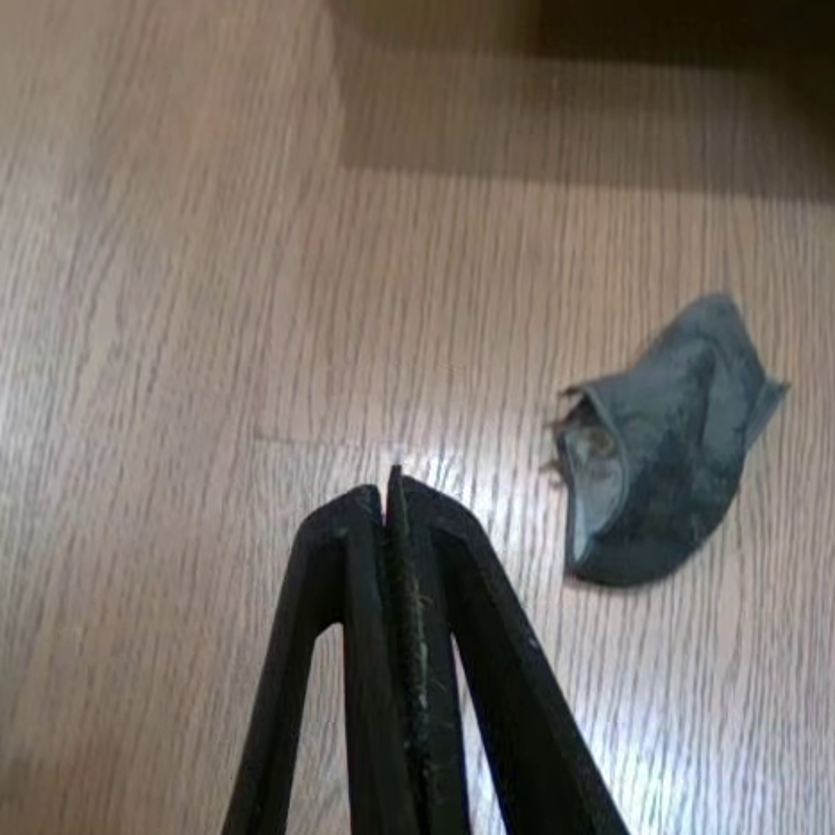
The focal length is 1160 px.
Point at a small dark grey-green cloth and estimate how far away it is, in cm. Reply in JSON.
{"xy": [658, 428], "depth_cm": 62.1}
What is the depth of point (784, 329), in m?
0.70
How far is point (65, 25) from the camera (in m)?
0.77
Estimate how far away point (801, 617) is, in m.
0.66
